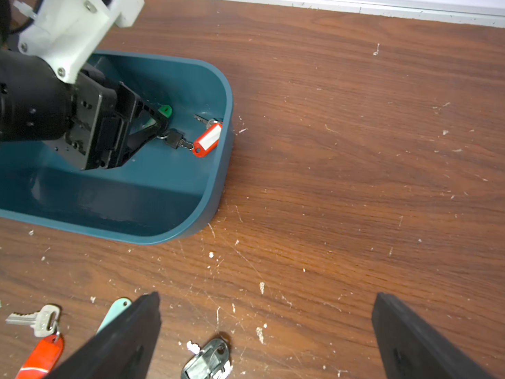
side shift to align with the red-tagged key @ 41,361 ... 19.7 centimetres to the left
fingertip plane to the red-tagged key @ 41,361 ... 5.5 centimetres
vertical error from the gripper axis to the red-tagged key @ 41,361, wrist view ... 14.8 centimetres down
